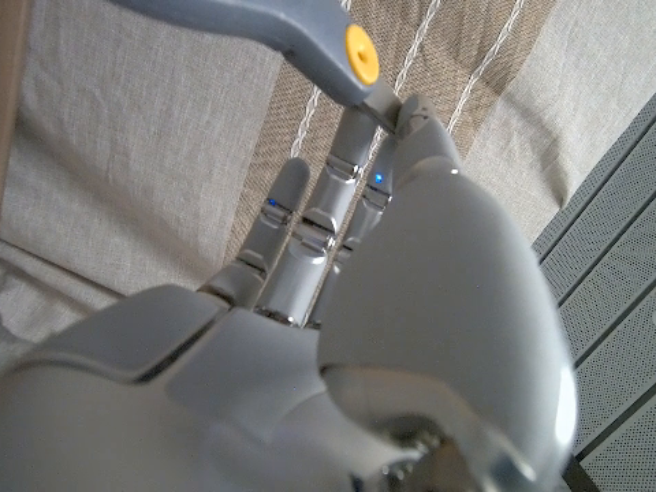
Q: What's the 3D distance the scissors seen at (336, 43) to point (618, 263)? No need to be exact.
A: about 1382 mm
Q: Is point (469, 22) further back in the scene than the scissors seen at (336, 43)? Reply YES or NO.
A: YES
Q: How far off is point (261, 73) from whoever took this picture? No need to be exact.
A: about 433 mm
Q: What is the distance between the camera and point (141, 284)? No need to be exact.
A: about 550 mm
